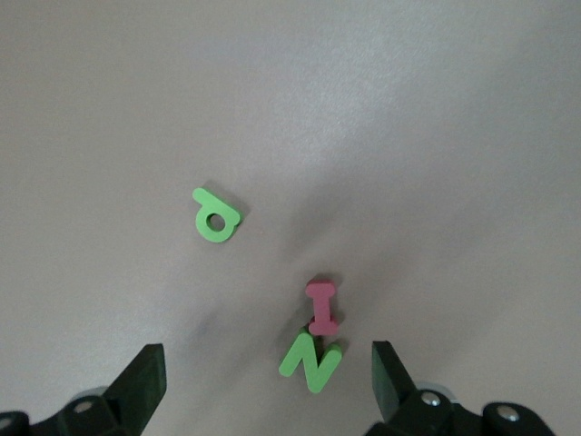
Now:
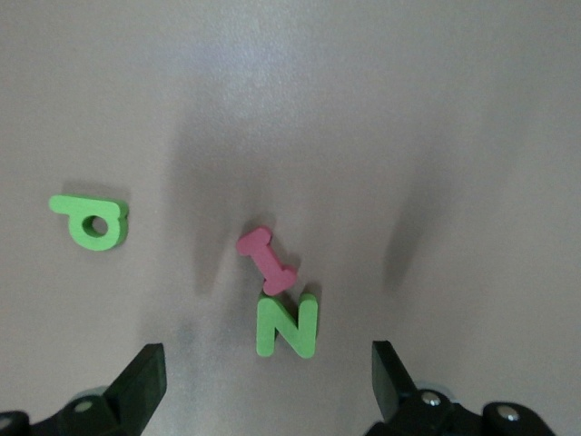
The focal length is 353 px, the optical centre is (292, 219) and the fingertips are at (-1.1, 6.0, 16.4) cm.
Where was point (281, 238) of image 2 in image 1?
[339, 296]
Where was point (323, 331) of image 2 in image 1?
[335, 379]
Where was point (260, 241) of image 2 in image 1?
[325, 292]
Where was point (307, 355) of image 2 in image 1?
[314, 390]
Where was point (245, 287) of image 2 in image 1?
[294, 317]
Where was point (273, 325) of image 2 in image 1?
[301, 356]
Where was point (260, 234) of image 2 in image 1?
[328, 288]
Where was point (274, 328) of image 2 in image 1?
[301, 358]
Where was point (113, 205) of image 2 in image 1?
[236, 214]
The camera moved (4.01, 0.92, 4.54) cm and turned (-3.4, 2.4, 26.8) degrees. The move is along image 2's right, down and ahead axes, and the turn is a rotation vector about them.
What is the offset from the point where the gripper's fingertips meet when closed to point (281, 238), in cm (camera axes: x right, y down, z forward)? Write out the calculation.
Match in image 1: (339, 296)
Lens distortion: small
With the camera's turn undone = (339, 296) rotated by (3.4, -2.4, -26.8) degrees = (349, 249)
Parallax in x = 349 - 281 = 68 px
Pixels from centre = 349 - 292 = 57 px
Depth = (focal length * move right - pixels from centre * move ahead) / parallax = (353 * 4.01 - 57 * 4.54) / 68 = (1415.53 - 258.78) / 68 = 1156.75 / 68 = 17.0 cm
Right of the camera = (x - centre x) * depth / focal length = (281 - 292) * 17.0 / 353 = -0.5 cm
Down from the camera = (y - centre y) * depth / focal length = (238 - 219) * 17.0 / 353 = 0.9 cm
Offset = (right, down, depth) - fingertips = (-0.5, 0.9, 17.0) - (-1.1, 6.0, 16.4) = (0.6, -5.1, 0.6) cm
Between the fingers? no
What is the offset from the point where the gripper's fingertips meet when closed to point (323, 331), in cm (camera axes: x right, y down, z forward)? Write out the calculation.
Match in image 1: (335, 379)
Lens distortion: small
With the camera's turn undone = (335, 379) rotated by (3.4, -2.4, -26.8) degrees = (380, 322)
Parallax in x = 380 - 323 = 57 px
Pixels from centre = 380 - 292 = 88 px
Depth = (focal length * move right - pixels from centre * move ahead) / parallax = (353 * 4.01 - 88 * 4.54) / 57 = (1415.53 - 399.52) / 57 = 1016.01 / 57 = 17.8 cm
Right of the camera = (x - centre x) * depth / focal length = (323 - 292) * 17.8 / 353 = 1.6 cm
Down from the camera = (y - centre y) * depth / focal length = (331 - 219) * 17.8 / 353 = 5.6 cm
Offset = (right, down, depth) - fingertips = (1.6, 5.6, 17.8) - (-1.1, 6.0, 16.4) = (2.7, -0.4, 1.4) cm
Between the fingers? no
